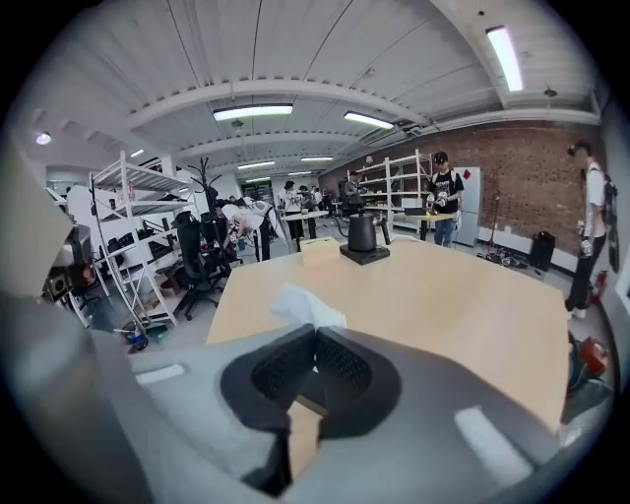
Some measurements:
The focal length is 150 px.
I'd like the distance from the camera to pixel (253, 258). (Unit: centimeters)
about 306.8 centimeters
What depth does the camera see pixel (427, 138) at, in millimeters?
about 2572 millimeters
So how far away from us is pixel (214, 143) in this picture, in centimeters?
about 260.9 centimeters
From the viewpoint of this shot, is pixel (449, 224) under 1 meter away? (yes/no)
no
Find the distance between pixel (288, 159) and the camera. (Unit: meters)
about 4.612 meters
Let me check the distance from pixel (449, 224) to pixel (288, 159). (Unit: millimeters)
about 4954 millimeters
